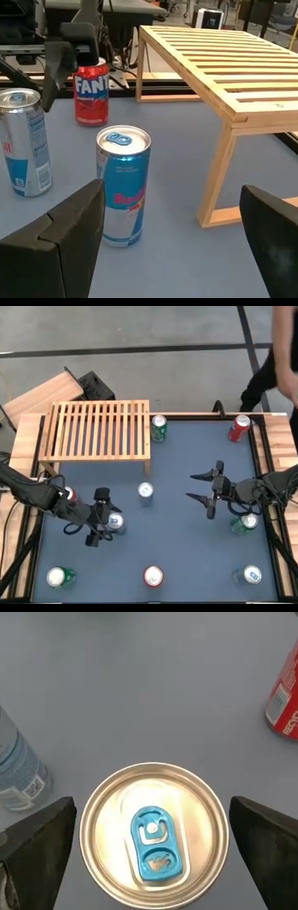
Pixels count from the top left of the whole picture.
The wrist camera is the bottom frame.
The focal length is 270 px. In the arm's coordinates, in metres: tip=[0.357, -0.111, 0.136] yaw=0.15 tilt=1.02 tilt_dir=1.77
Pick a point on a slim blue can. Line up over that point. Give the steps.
Slim blue can: at (149, 835)
Spot straight below the gripper: (152, 810)
Gap right in the picture ≈ -0.002 m
Gap up in the picture ≈ -0.015 m
Picture right, in the arm's axes = (cos(yaw), sin(yaw)) = (cos(0.15), sin(0.15)) = (0.989, 0.149)
Picture up, in the arm's axes = (-sin(yaw), cos(yaw)) = (-0.149, 0.989)
Move = gap right * picture right + gap up * picture up = -0.002 * (0.989, 0.149) + (-0.015) * (-0.149, 0.989) = (0.000, -0.015) m
Target = tip + move = (0.357, -0.111) + (0.000, -0.015) = (0.357, -0.126) m
Distance to move = sqrt(0.000^2 + (-0.015)^2) = 0.015 m
Already lined up (within 0.02 m)? 0.015 < 0.02, so yes
